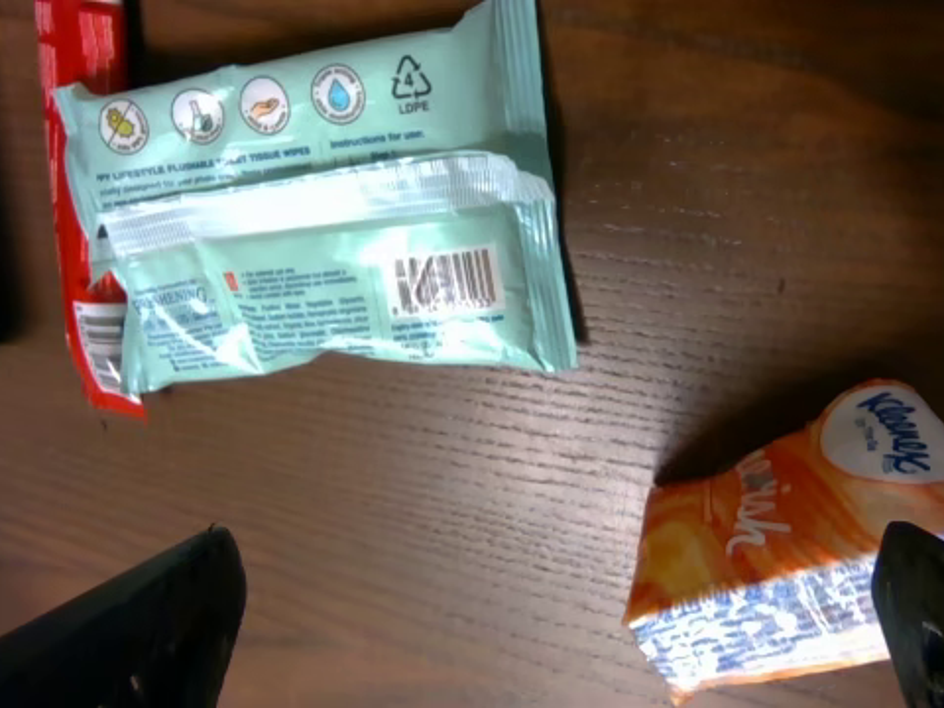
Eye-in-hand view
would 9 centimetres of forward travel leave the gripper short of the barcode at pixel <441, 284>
No.
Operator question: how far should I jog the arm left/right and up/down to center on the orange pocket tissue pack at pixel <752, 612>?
Right by 4 centimetres; down by 2 centimetres.
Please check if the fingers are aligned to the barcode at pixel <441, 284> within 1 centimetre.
No.
